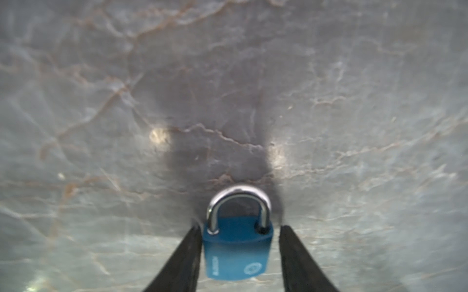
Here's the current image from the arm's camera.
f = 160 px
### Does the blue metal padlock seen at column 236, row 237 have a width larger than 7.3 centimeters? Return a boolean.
false

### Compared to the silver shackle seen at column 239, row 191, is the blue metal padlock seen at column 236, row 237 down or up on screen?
down

